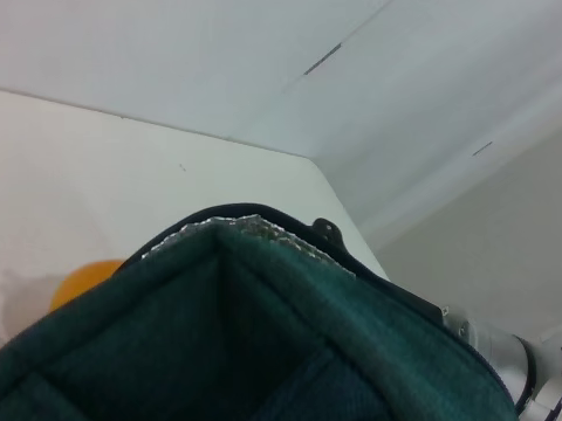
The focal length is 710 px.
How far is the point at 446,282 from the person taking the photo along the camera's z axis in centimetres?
172.6

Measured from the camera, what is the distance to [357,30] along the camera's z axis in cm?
62.8

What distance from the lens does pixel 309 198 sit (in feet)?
2.681

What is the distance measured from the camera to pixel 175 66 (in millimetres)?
535

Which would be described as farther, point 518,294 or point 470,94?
point 518,294

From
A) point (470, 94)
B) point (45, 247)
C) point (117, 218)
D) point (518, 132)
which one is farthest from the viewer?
point (518, 132)

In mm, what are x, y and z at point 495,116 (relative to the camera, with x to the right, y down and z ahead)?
(352, -154, 1168)

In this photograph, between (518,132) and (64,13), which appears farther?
(518,132)

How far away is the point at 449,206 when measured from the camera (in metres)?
1.711

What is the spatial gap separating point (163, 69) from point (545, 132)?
122.1 centimetres

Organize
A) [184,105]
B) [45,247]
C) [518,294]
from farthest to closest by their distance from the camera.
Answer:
[518,294], [184,105], [45,247]

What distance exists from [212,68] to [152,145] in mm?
81

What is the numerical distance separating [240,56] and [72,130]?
5.73 inches

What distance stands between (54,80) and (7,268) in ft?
0.508

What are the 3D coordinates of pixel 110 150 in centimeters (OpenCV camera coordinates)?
(-12.5, -4.4, 53.0)

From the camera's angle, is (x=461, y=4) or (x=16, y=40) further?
(x=461, y=4)

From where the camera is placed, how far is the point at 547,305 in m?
1.649

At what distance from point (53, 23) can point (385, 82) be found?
425mm

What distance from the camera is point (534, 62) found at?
1.003 metres

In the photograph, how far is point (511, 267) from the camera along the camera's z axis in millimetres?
1671

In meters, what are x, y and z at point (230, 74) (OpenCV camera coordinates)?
(-0.041, -0.111, 0.584)

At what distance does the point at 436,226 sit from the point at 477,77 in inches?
32.97

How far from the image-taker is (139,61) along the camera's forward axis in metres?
0.506
